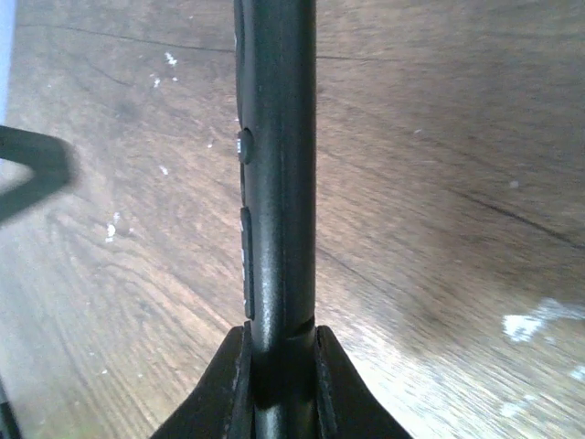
**The spot at <215, 339>: more than 10cm from the lens or not?**
yes

**The spot at <381, 151>: more than 6cm from the lens or not?**
yes

**The spot at <128, 121>: more than 40cm from the lens or not?**
no

